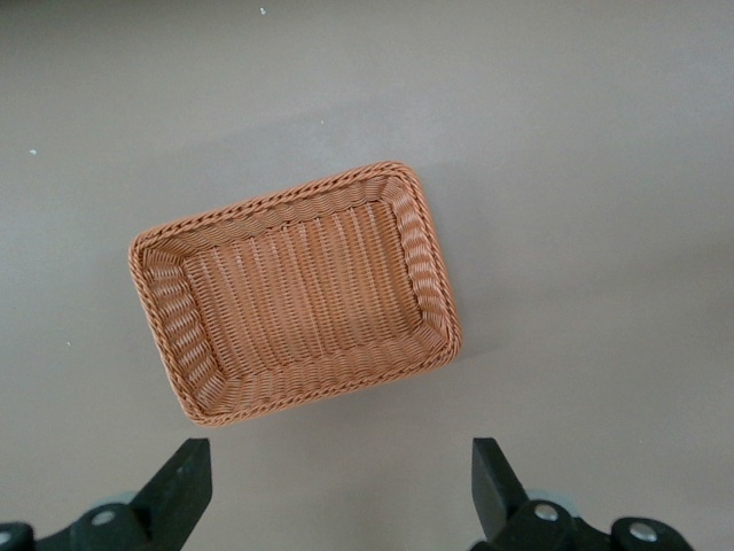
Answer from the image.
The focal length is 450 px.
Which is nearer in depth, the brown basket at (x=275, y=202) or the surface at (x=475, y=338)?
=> brown basket at (x=275, y=202)
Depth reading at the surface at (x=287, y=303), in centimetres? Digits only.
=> 56.3
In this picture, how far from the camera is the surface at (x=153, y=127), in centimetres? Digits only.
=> 53.7
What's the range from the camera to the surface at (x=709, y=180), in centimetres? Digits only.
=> 55.0
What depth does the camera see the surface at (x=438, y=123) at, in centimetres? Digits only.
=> 53.9
